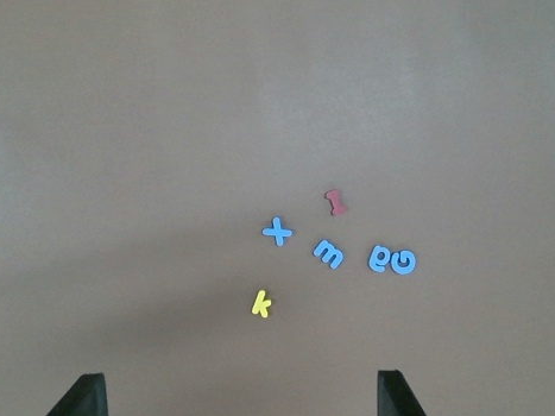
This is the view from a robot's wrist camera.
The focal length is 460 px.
### Looking at this photo, what's the depth of the spot at (347, 297)? In centimetres, please.
60.6 centimetres

### Give the depth of the spot at (248, 73) relative to the camera. In centimetres, please.
57.6 centimetres

### Work out how far the spot at (439, 374) is from the spot at (415, 249). In centimetres, please.
17.7 centimetres

### Range to the spot at (10, 137)? In centimetres, please.
58.8 centimetres

### Report the depth value at the spot at (439, 374). In centimetres, please.
61.6 centimetres

